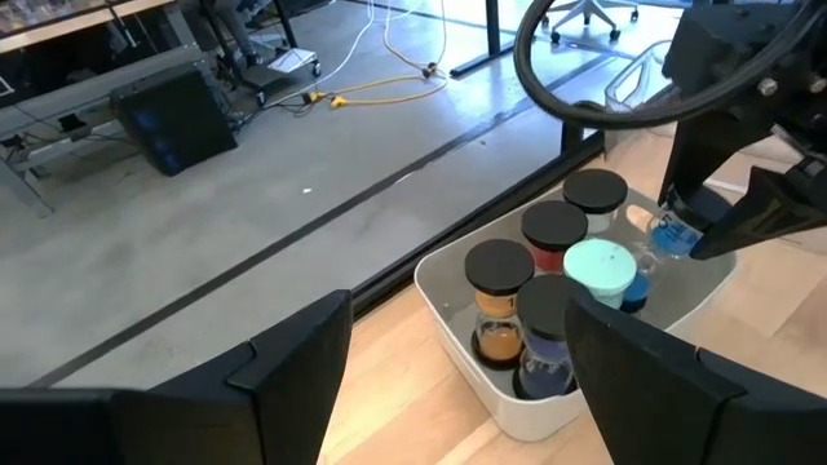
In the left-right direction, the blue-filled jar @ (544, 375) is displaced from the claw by 77 mm right.
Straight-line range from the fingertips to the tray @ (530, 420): 182 mm.
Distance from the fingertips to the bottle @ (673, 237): 231 mm.
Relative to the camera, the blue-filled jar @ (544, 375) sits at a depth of 287 mm.
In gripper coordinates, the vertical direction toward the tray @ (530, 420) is down.
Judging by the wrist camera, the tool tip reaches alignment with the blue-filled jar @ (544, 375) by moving down.
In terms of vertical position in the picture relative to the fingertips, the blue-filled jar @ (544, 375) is further down.
